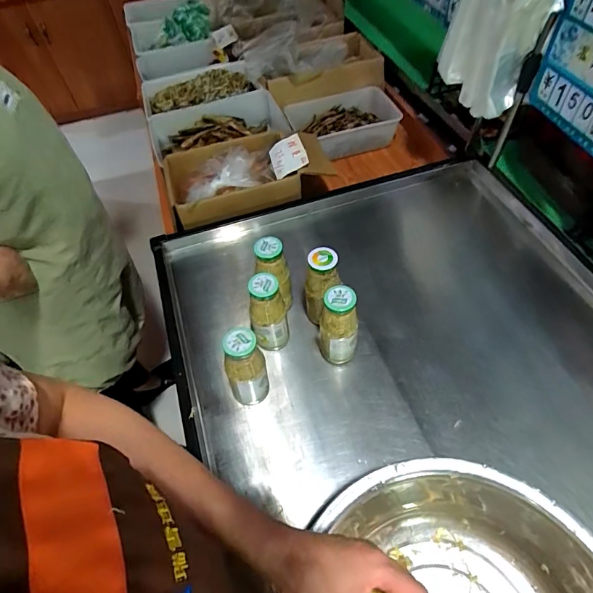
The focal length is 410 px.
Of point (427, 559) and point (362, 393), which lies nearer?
point (427, 559)

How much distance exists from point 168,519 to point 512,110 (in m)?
0.964

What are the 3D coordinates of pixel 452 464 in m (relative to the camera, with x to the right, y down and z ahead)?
(0.204, 0.219, 0.538)

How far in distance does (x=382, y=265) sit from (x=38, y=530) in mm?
816

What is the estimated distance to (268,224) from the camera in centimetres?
98.3

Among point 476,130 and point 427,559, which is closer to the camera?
point 427,559

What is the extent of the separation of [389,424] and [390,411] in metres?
0.022

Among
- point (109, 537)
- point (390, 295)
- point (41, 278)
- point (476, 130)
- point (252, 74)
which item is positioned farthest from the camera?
point (252, 74)

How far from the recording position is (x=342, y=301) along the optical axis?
0.639 m

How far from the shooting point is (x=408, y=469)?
537 millimetres

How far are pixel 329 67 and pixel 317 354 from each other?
35.45 inches

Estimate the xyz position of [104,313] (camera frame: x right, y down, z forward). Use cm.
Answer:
(-40.6, 3.5, 87.1)

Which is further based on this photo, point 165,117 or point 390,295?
point 165,117

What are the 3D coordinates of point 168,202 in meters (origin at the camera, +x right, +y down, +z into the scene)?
(-0.384, -0.280, 1.237)

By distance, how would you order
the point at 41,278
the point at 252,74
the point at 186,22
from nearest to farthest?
1. the point at 41,278
2. the point at 252,74
3. the point at 186,22

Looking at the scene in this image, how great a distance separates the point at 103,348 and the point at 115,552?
31.80 inches

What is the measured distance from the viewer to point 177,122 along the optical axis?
1255 millimetres

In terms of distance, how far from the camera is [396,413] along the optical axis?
703mm

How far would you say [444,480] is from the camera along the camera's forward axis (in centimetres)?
53.5

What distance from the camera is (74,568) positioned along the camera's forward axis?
0.164 meters

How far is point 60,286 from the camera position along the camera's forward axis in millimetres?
742

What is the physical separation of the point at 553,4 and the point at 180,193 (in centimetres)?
93.4

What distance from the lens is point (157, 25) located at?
1471 millimetres
